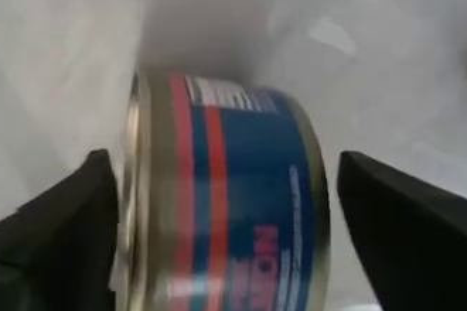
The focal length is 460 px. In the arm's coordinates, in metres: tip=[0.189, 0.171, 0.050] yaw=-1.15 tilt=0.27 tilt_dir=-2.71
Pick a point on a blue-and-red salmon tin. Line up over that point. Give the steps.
Blue-and-red salmon tin: pixel (224, 229)
Going straight down, the gripper lands at: (234, 172)
Gap right in the image ≈ -0.003 m
Gap up in the image ≈ 0.006 m (measured in the arm's xy plane; from this camera angle, the point appears below the landing spot)
Image right, in the arm's axes = (cos(yaw), sin(yaw)) = (cos(-1.15), sin(-1.15)) = (0.408, -0.913)
Image up, in the arm's axes = (-sin(yaw), cos(yaw)) = (0.913, 0.408)
Move = gap right × image right + gap up × image up = -0.003 × (0.408, -0.913) + 0.006 × (0.913, 0.408) = (0.004, 0.005) m
New position = tip + move = (0.189, 0.171) + (0.004, 0.005) = (0.193, 0.176) m
Length of the move = √(0.004² + 0.005²) = 0.006 m
Already lined up (within 0.02 m)? 0.006 < 0.02, so yes
